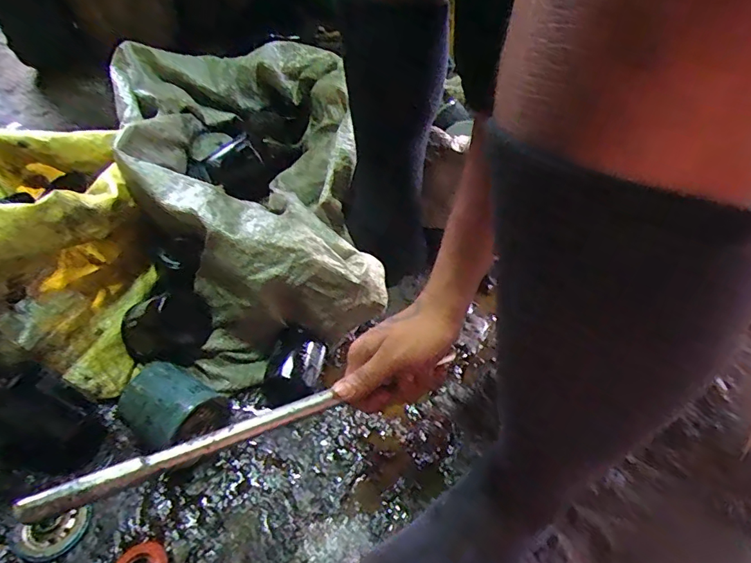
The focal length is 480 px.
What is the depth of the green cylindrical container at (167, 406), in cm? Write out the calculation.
Edges: (117, 406), (230, 406)
Physical size ≈ 11.8 cm
Size in the image = 230 - 117 = 113 px
Distance = focal length × physical size / size in the image = 480 × 11.8 / 113 = 50.1 cm
